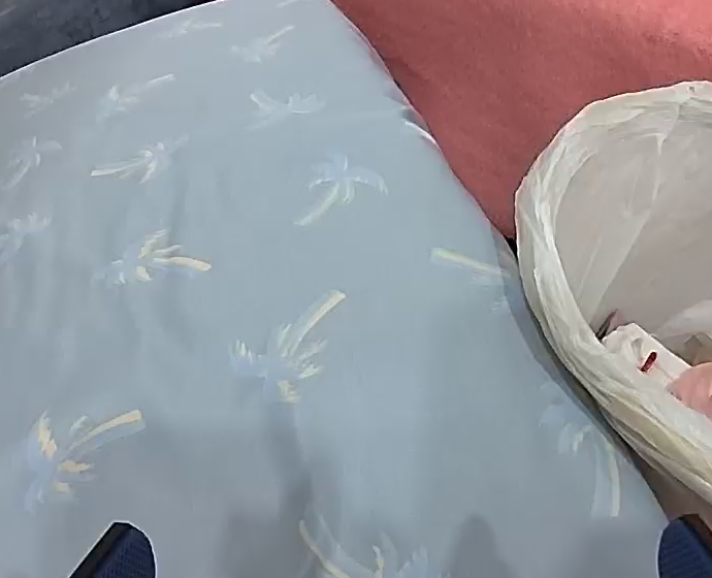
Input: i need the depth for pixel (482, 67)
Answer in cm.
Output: about 43.3 centimeters
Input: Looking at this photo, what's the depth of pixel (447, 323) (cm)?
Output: about 23.2 centimeters
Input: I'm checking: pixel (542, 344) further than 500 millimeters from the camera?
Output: no
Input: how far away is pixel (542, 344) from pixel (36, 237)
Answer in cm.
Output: about 25.6 centimeters
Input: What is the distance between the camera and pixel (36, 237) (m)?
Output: about 0.306 meters
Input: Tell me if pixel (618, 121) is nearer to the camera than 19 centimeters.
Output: no
